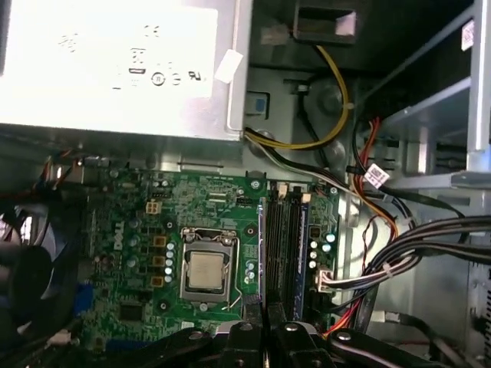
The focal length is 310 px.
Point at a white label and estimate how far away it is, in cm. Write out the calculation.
Pixel: (376, 175)
Edge pixels: (367, 169), (383, 182)
Apparent size = √((383 − 367)² + (182 − 169)²) = 21 px
True size ≈ 1.3 cm
Depth = focal length × true size / apparent size = 310 × 1.3 / 21 = 19.2 cm
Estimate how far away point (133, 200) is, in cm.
28.2
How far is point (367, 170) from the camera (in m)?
0.208
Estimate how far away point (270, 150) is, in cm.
27.3
